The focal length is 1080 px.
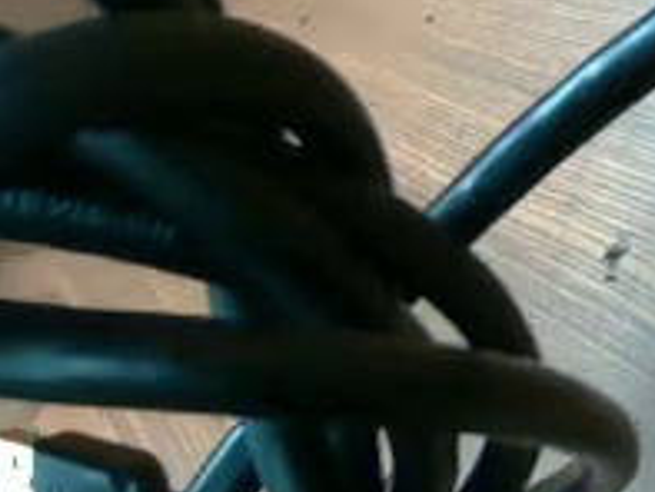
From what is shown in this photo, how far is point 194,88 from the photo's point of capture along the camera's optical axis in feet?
0.246

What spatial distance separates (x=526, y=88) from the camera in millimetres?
401

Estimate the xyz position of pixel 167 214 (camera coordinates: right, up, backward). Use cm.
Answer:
(-1.0, 0.2, -7.7)

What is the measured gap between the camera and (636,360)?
0.319 m

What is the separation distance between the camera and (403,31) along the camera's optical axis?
1.598 feet

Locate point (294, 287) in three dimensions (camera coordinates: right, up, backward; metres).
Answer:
(-0.002, -0.003, -0.080)

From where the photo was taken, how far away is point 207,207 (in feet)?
0.252

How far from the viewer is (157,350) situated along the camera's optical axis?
0.076 m

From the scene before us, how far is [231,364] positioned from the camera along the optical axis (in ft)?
0.250

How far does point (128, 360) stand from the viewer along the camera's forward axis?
0.076 m

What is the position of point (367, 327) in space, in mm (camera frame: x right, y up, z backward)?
(3, -6, -83)

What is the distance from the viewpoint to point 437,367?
8.0 centimetres
